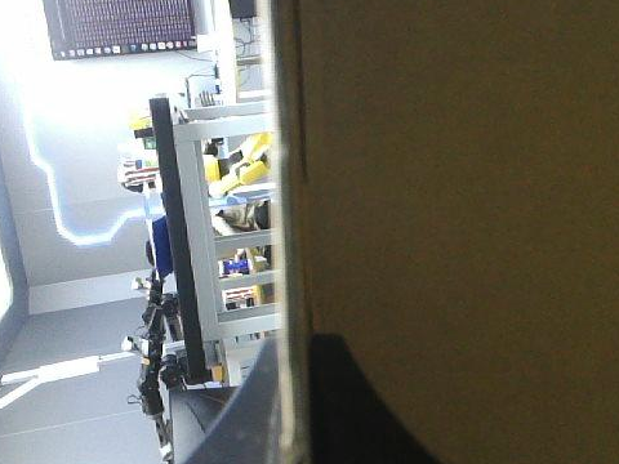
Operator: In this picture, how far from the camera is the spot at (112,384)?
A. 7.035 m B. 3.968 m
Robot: B
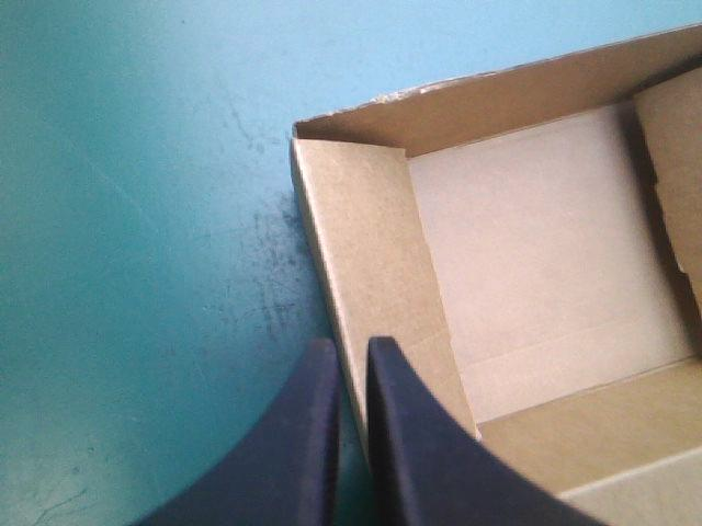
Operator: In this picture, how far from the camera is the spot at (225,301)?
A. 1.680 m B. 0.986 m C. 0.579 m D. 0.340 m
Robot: D
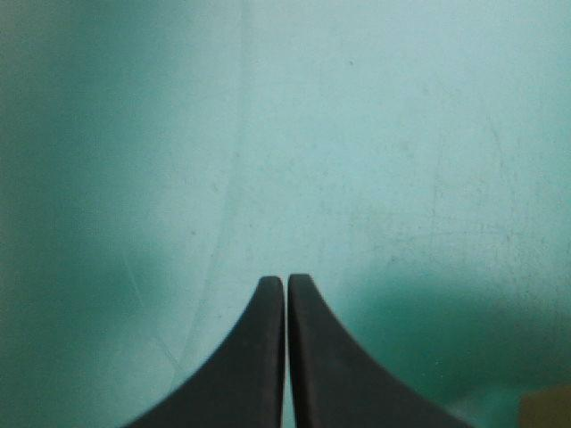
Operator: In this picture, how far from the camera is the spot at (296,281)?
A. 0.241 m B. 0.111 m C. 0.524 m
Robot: B
